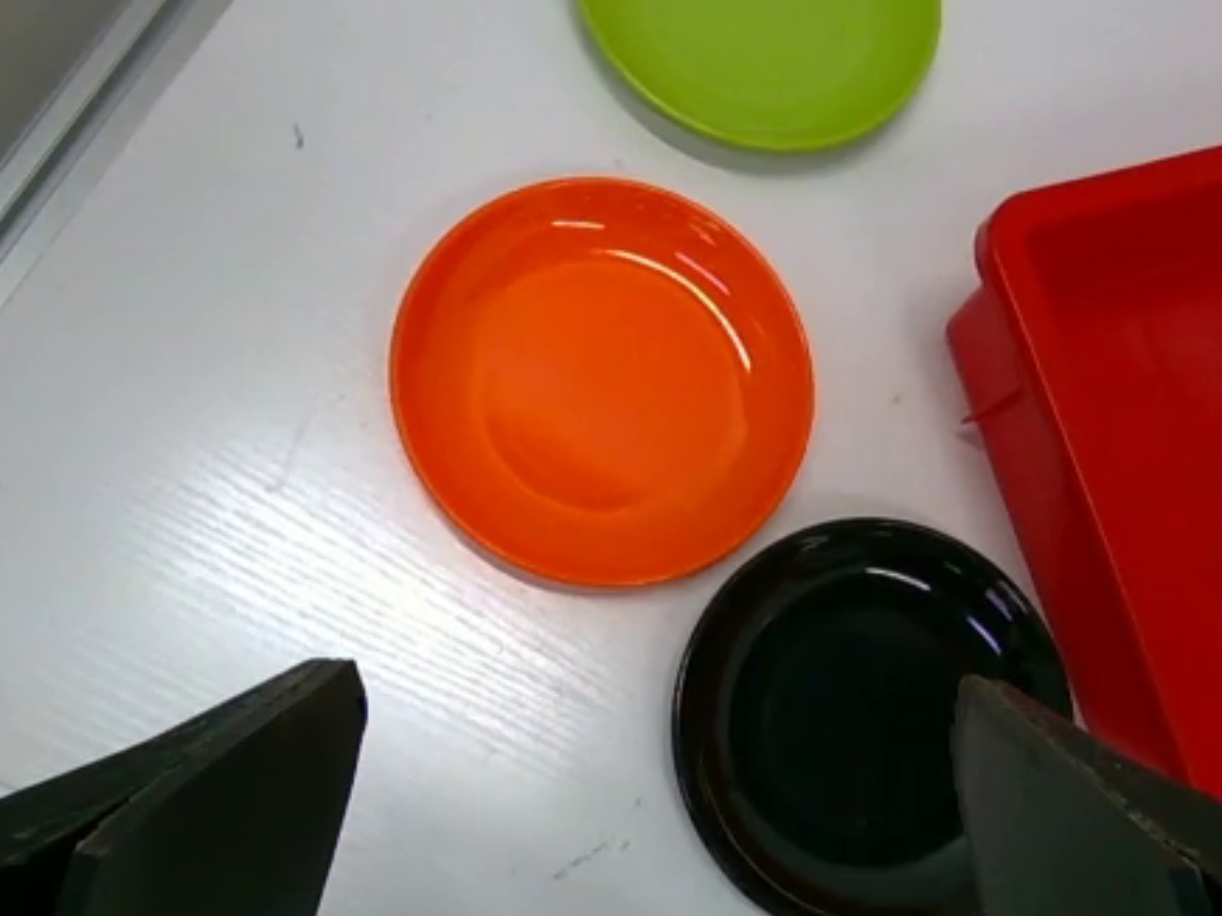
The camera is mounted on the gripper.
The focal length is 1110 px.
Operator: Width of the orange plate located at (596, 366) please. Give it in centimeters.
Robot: 15 centimeters
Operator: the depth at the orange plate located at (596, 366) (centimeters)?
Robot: 40 centimeters
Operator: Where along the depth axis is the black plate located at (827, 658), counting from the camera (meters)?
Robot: 0.40 meters
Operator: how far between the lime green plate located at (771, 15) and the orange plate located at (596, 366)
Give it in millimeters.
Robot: 167 millimeters
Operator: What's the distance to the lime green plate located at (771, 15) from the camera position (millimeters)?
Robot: 438 millimeters
